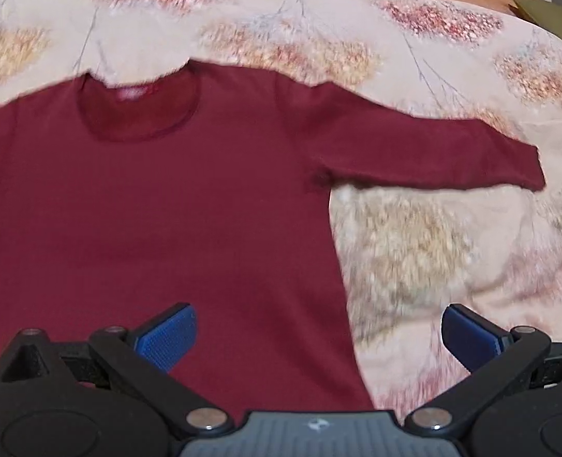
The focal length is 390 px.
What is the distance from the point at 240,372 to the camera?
0.35 m

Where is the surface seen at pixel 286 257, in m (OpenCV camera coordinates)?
(0.006, 0.030, 0.402)

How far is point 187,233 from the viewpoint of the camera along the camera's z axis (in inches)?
15.55

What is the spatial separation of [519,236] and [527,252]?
0.03 meters

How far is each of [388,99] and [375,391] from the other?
1.364 ft

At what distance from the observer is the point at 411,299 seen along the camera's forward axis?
0.42 m

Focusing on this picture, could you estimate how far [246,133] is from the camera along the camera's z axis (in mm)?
459

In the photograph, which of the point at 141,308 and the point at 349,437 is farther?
the point at 141,308

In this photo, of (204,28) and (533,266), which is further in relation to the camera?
(204,28)

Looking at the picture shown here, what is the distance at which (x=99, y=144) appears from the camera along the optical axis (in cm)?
41.9

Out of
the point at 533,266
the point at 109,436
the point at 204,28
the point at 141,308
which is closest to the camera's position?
the point at 109,436

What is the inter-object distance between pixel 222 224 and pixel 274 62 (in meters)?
0.27

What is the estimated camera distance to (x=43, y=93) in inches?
16.62

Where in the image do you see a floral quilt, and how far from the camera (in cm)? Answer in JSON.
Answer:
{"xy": [419, 72], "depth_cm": 59.0}

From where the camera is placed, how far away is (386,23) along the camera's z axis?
63.8cm

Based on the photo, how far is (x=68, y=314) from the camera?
334mm

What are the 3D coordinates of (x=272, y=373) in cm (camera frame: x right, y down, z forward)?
(-1.0, 13.8, 35.3)

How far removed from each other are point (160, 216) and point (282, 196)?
13.7 cm
